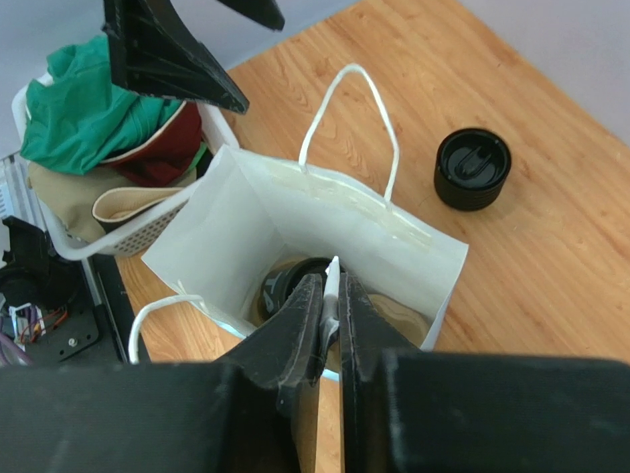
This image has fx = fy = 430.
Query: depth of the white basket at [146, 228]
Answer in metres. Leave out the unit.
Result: 0.586
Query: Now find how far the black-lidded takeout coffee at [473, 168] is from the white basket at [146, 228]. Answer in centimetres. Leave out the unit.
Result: 43.5
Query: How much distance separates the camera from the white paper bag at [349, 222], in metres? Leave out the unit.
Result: 0.389
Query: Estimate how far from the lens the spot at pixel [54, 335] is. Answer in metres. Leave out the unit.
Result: 0.610
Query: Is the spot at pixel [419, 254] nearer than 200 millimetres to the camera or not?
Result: No.
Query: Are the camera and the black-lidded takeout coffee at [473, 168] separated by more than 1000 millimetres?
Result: No.
